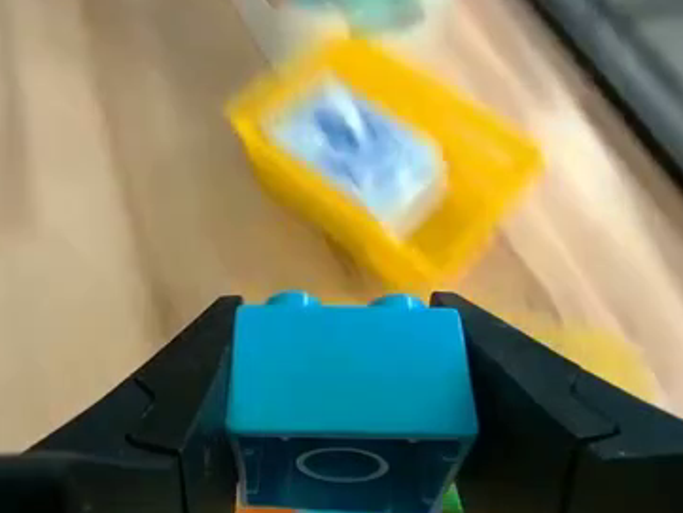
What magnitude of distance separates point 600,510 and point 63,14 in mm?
511

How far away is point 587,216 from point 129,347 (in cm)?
29.9

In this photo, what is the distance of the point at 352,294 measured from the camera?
0.36 m

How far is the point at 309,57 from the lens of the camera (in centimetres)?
38.2

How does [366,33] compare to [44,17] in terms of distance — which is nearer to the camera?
[366,33]

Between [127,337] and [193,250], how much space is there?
65 mm

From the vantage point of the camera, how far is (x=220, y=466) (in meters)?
0.08

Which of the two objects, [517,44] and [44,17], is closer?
[44,17]

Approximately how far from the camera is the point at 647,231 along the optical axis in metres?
0.42

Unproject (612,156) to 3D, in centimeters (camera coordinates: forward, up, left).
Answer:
(44.8, 7.1, -18.9)

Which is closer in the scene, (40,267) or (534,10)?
(40,267)

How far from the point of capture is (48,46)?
1.442 ft

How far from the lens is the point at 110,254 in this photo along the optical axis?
0.36 m

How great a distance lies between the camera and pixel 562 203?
0.42 m

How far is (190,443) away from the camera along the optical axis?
0.06m

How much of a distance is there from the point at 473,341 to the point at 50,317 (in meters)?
0.30

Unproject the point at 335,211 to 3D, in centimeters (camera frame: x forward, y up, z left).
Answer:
(34.3, 2.5, 0.4)

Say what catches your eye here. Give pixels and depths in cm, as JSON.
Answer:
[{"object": "blue brick", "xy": [347, 370], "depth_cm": 8.4}]
